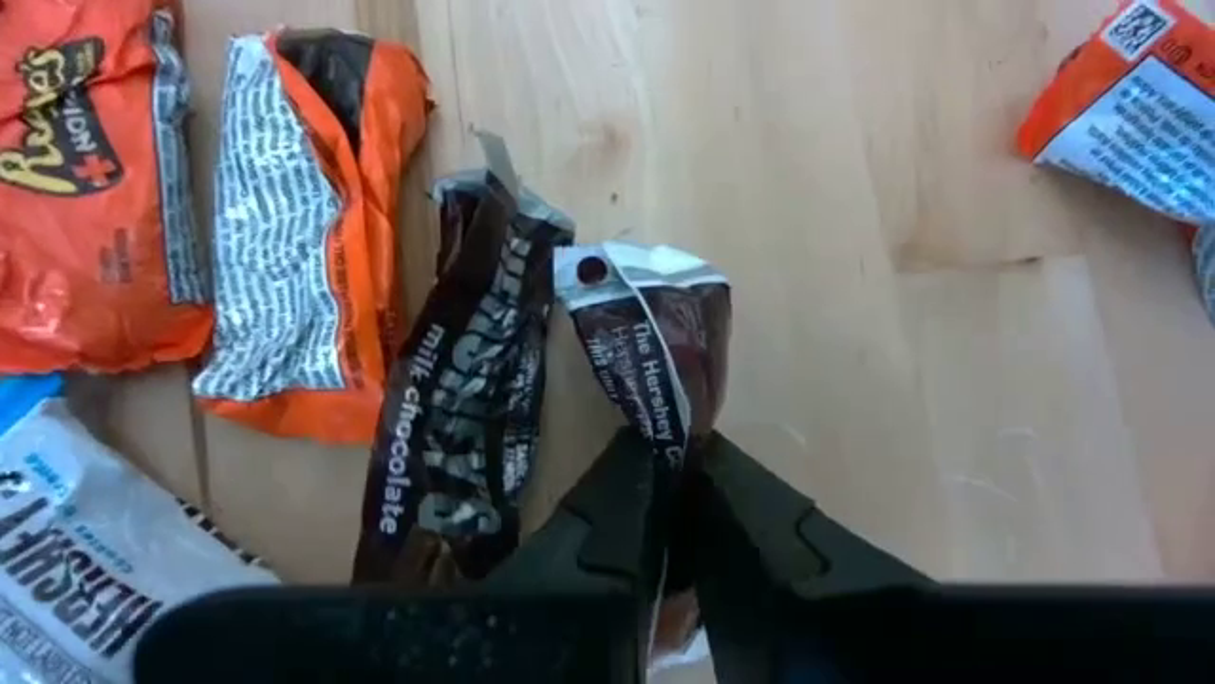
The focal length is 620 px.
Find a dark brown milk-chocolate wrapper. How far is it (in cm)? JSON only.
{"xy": [458, 430], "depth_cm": 9.3}
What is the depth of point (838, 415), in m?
0.118
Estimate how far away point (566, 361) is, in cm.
11.3
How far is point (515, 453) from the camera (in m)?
0.097
